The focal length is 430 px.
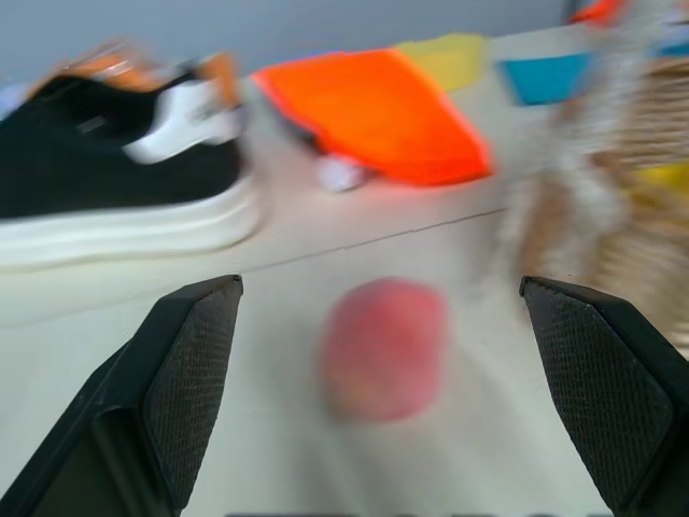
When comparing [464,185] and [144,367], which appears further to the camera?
[464,185]

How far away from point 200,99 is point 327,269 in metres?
0.136

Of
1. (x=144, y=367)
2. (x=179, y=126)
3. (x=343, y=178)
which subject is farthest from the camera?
(x=343, y=178)

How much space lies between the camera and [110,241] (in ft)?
0.984

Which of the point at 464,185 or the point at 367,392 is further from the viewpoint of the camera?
the point at 464,185

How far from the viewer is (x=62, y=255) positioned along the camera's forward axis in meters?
0.304

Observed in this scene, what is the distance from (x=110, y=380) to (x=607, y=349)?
0.079 m

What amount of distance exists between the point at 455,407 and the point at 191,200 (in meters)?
0.209

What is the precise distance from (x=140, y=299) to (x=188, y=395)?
23.6cm

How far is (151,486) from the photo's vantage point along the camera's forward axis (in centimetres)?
6.3

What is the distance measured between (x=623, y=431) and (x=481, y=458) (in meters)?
0.140

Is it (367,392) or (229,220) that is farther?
(229,220)

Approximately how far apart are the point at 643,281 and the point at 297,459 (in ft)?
0.564

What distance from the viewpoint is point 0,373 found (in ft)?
0.787

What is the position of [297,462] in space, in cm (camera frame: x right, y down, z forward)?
(-2.1, 9.3, 19.5)

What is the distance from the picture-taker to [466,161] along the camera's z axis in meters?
0.343

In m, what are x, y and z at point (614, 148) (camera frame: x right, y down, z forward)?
(0.118, -0.050, 0.183)

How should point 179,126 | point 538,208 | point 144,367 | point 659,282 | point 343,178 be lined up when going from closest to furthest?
point 144,367 → point 659,282 → point 538,208 → point 179,126 → point 343,178

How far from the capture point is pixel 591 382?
0.075 metres

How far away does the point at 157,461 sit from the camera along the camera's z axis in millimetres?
61

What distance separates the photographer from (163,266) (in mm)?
305

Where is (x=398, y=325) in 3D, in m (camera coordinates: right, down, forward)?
(0.023, 0.028, 0.182)

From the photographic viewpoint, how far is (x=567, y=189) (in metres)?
0.184
